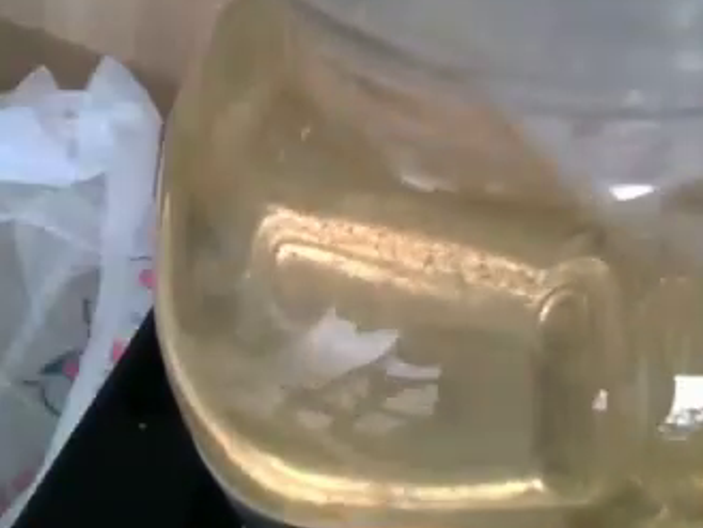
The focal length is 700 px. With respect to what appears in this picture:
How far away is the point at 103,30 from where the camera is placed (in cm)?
46.5

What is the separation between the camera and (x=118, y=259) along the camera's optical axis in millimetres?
391

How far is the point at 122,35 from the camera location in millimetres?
465

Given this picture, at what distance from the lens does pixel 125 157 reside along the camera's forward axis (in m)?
0.409

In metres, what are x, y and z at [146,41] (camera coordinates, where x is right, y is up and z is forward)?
(-0.139, 0.151, 0.468)

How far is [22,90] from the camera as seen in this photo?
359 mm

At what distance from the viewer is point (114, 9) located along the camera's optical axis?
45.0cm

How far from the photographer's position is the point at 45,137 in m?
0.354

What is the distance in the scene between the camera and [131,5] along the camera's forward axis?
44.5 centimetres

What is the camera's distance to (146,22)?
45.5cm

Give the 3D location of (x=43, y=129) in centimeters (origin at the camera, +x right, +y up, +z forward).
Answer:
(-15.6, 6.9, 35.4)
